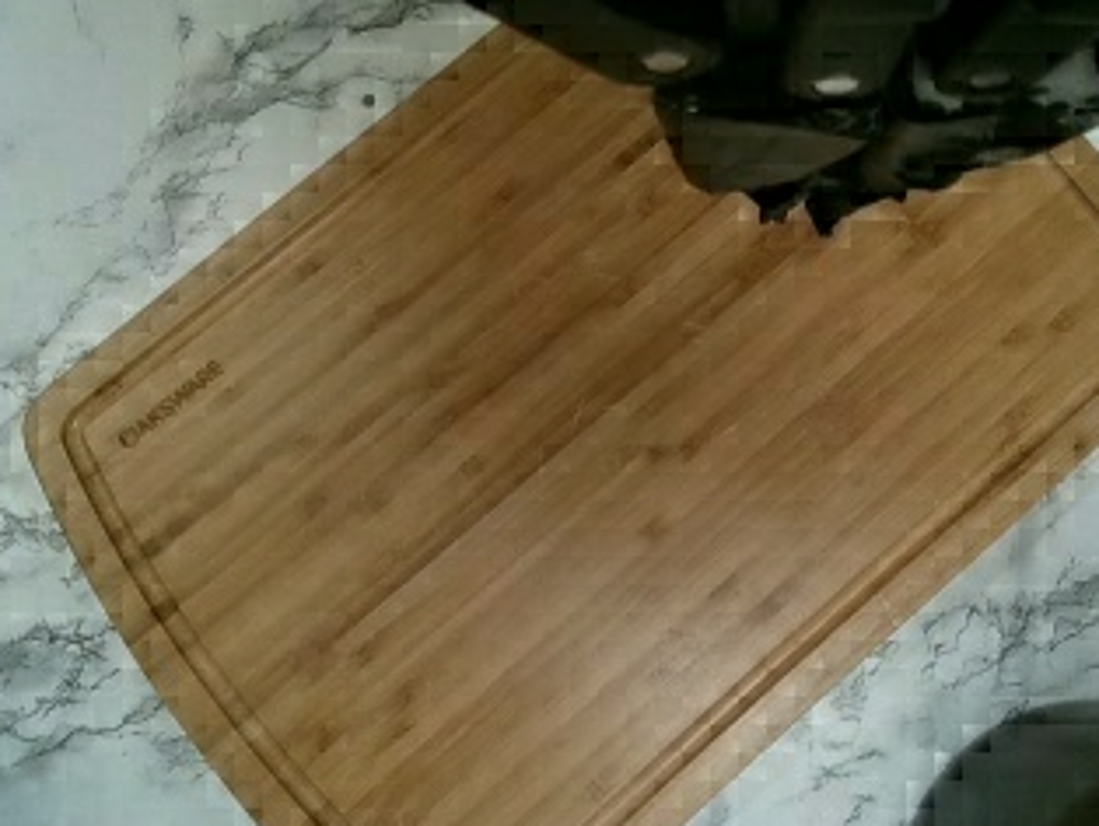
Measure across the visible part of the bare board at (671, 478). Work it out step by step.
Real size ≈ 29.6 cm
Edge pixels: (379, 125), (838, 681)
Apparent size = √((838 - 379)² + (681 - 125)²) = 721 px
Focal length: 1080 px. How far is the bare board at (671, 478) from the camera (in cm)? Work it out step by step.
Distance from the camera = focal length · real size / apparent size = 1080 · 29.6 / 721 = 44.3 cm
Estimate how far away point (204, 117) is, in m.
0.47
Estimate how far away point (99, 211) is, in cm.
46.5
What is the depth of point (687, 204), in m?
0.45
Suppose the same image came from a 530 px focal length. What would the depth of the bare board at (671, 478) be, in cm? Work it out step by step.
Distance from the camera = focal length · real size / apparent size = 530 · 29.6 / 721 = 21.8 cm
